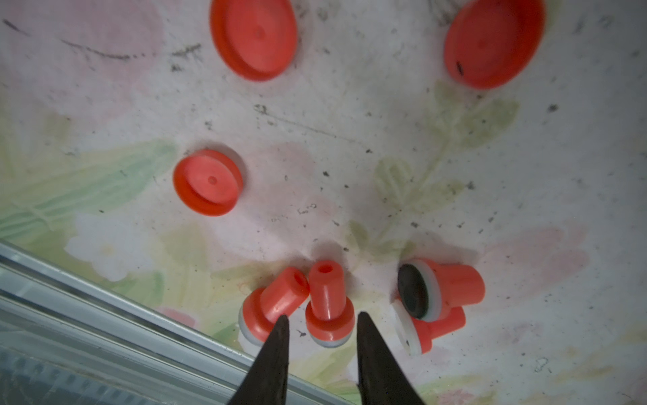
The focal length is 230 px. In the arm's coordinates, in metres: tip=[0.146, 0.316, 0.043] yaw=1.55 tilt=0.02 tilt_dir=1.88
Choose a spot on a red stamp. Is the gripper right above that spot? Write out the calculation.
Red stamp: at (327, 301)
Where the gripper would land: (321, 298)
Offset right in the image ≈ 0.002 m
Offset up in the image ≈ -0.001 m
Image right, in the arm's axes = (cos(yaw), sin(yaw)) = (cos(1.55), sin(1.55)) = (0.021, 1.000)
Image up, in the arm's axes = (-sin(yaw), cos(yaw)) = (-1.000, 0.021)
Move = offset right × image right + offset up × image up = 0.002 × (0.021, 1.000) + (-0.001) × (-1.000, 0.021) = (0.001, 0.002) m
Goal = tip + move = (0.146, 0.316) + (0.001, 0.002) = (0.147, 0.318) m
Distance to move = √(0.001² + 0.002²) = 0.002 m
Lined up (within 0.02 m)? 0.002 < 0.02, so yes
